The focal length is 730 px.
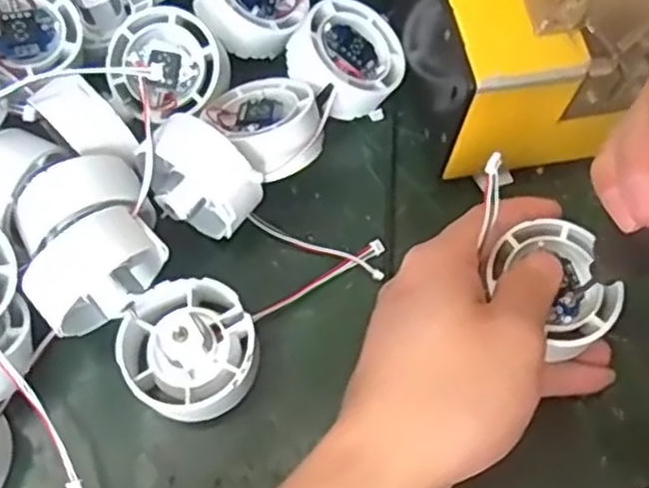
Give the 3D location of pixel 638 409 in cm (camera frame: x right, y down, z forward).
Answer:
(13.1, 6.9, 30.8)

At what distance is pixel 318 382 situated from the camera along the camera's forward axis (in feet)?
1.035

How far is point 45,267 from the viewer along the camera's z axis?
28.9cm

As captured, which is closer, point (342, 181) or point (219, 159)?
point (219, 159)

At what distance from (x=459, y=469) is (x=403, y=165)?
169mm

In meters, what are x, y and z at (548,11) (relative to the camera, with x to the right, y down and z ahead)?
(0.089, -0.093, 0.292)

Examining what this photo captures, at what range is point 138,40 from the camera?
1.124 feet

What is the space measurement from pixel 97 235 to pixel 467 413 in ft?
0.527

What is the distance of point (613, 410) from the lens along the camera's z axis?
307mm

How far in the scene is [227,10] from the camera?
35.1 centimetres

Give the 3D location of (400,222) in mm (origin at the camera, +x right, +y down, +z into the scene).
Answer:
(36, -10, 345)

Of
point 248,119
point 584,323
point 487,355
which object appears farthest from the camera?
point 248,119

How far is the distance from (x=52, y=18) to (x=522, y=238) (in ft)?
0.766

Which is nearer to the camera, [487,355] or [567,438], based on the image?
[487,355]

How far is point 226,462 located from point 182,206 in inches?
4.20

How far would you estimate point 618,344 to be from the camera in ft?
1.044

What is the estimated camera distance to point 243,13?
0.353m

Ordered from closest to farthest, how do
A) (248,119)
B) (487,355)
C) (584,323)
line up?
1. (487,355)
2. (584,323)
3. (248,119)

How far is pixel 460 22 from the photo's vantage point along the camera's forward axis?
0.958ft

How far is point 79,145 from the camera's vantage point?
0.307 m

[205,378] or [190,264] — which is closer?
[205,378]

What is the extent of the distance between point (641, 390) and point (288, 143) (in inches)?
7.23

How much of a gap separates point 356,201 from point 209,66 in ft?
0.309
